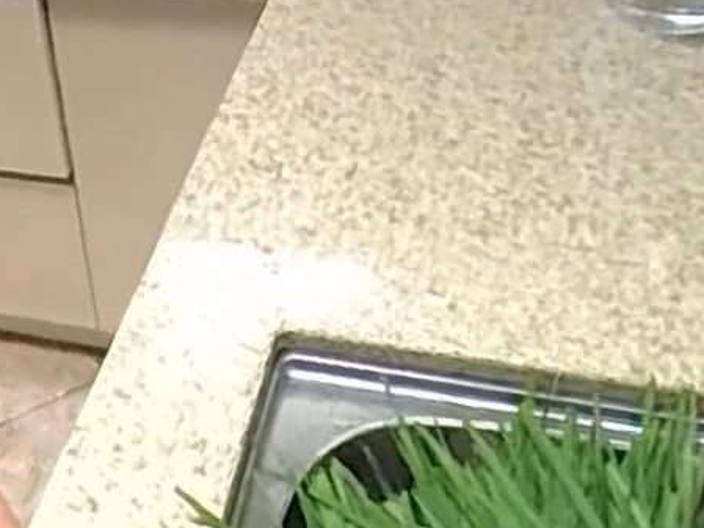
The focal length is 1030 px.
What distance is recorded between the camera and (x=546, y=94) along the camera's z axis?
908mm

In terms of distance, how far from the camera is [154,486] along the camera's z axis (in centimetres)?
58.5

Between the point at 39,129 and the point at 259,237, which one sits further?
the point at 39,129

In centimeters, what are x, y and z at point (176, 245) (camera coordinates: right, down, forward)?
(-12.8, -1.4, 74.4)

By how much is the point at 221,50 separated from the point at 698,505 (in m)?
0.926

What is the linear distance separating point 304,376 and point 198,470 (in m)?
0.123

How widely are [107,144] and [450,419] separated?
3.285ft

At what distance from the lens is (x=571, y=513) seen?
2.180 ft

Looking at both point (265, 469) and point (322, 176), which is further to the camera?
point (322, 176)

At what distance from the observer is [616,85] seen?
3.046 ft

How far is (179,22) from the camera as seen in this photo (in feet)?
4.515

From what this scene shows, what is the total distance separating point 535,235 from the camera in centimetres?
76.8

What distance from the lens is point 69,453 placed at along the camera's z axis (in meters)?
0.596

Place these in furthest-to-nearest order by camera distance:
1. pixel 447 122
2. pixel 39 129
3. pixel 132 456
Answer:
pixel 39 129
pixel 447 122
pixel 132 456

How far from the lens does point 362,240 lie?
2.481 ft

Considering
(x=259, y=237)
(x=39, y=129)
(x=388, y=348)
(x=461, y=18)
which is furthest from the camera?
(x=39, y=129)

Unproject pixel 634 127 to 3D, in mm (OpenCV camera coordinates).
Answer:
(219, -110, 873)

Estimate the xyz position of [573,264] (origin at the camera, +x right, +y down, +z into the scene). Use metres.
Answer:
(0.147, -0.001, 0.751)

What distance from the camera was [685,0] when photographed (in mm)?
1007

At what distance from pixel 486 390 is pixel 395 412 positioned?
0.191 feet

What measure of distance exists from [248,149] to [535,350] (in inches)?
11.19

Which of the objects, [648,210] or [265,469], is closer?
[265,469]

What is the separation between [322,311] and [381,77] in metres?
0.302
